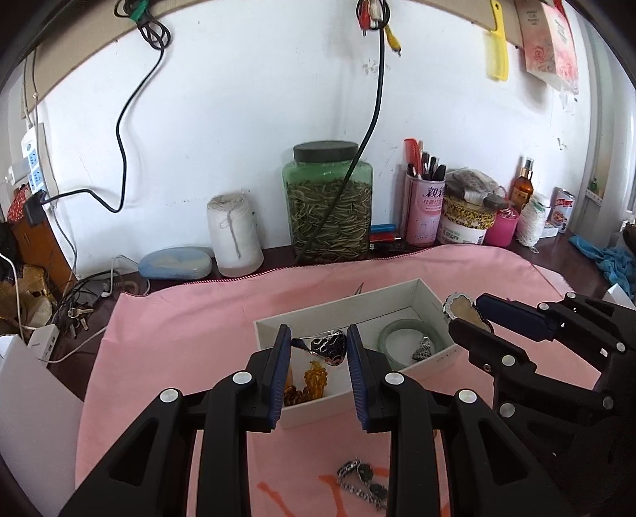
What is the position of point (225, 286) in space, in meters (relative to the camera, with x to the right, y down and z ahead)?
(-0.117, 0.020, 0.291)

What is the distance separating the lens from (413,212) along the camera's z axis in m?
0.36

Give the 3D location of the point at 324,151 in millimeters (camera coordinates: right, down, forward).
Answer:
(7, -137, 259)

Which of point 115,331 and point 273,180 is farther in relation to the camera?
point 273,180

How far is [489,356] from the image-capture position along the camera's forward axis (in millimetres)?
97

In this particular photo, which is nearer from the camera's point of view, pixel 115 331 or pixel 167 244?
pixel 115 331

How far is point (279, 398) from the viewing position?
0.08 m

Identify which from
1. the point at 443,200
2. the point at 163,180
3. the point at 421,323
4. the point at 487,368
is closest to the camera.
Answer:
the point at 487,368

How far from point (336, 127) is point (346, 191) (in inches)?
4.51

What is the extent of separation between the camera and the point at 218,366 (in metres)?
0.23

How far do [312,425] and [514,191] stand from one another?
58.1cm

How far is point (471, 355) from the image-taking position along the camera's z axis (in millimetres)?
107

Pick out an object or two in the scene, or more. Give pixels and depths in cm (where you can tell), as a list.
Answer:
- black-and-silver ring (327, 346)
- white spool (233, 235): 31.7 cm
- green jar (327, 203): 29.5 cm
- pink cloth (190, 318): 27.7 cm
- white box (313, 315): 23.9 cm
- pink pen cup (423, 207): 34.4 cm

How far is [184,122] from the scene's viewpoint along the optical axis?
265 millimetres

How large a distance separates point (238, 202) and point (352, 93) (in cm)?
22.7

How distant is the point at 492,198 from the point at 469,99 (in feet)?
0.60

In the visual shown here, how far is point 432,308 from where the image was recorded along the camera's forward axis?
0.24 meters

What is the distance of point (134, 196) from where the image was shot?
0.31 m
